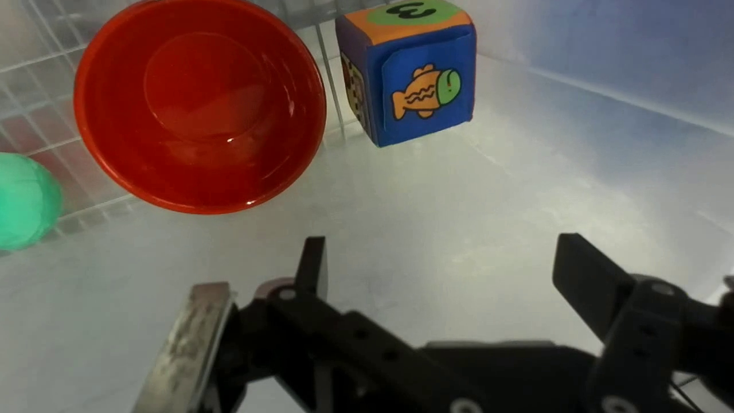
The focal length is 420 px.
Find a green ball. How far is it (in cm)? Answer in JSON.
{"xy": [26, 201], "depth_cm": 28.9}
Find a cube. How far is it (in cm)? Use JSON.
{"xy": [424, 85], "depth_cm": 27.2}
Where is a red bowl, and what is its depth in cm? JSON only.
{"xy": [200, 109], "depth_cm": 32.9}
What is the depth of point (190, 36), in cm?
29.8
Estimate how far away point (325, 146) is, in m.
0.389
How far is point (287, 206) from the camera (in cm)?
40.2
